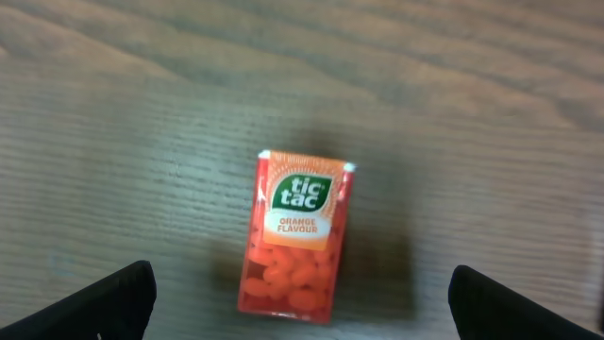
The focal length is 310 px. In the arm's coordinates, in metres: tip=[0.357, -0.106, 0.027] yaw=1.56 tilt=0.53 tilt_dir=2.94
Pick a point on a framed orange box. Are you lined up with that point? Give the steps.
Framed orange box: pixel (297, 235)
Going straight down, the gripper lands at: (293, 268)
Error right in the image ≈ 0.001 m
Error up in the image ≈ 0.012 m
Image right, in the arm's axes = (cos(yaw), sin(yaw)) = (cos(1.56), sin(1.56)) = (0.011, 1.000)
Image up, in the arm's axes = (-sin(yaw), cos(yaw)) = (-1.000, 0.011)
Move = error right × image right + error up × image up = 0.001 × (0.011, 1.000) + 0.012 × (-1.000, 0.011) = (-0.012, 0.001) m
Goal = tip + move = (0.357, -0.106) + (-0.012, 0.001) = (0.345, -0.105) m
Distance to move = √((-0.012)² + 0.001²) = 0.012 m
Lined up (within 0.02 m)? 0.012 < 0.02, so yes
